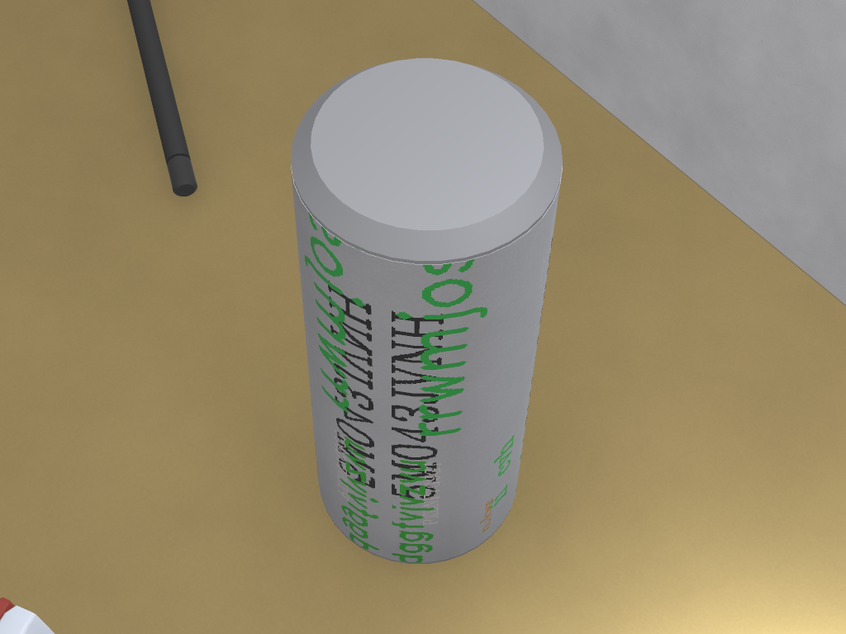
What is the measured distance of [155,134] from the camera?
0.456 metres

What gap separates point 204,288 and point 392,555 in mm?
106

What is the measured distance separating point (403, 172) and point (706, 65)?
67.3 centimetres

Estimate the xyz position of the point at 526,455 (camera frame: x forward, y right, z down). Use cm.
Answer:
(38.9, 2.8, 3.8)

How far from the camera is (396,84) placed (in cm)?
28.3

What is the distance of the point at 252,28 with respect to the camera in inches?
19.10

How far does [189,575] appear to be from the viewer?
366 millimetres

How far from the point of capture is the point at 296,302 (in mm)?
418

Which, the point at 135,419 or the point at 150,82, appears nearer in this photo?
the point at 135,419

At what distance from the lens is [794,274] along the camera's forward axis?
1.401 ft

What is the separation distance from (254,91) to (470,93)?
19.9cm

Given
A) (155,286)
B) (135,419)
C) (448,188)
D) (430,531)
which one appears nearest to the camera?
(448,188)

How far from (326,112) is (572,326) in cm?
15.5

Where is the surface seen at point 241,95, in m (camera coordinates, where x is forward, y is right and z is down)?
(0.467, -0.059, -0.073)

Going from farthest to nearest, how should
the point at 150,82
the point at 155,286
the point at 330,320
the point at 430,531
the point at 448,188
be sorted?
the point at 150,82
the point at 155,286
the point at 430,531
the point at 330,320
the point at 448,188

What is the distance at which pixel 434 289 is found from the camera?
27.0 centimetres

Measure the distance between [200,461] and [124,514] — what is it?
25mm

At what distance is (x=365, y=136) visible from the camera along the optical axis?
275 mm

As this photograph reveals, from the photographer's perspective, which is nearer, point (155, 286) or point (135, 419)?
point (135, 419)

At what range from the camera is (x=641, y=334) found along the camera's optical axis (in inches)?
16.26

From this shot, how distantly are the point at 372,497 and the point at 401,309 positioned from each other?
0.262ft

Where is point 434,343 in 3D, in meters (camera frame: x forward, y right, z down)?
(0.284, 0.002, 0.005)

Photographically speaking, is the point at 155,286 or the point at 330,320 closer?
the point at 330,320
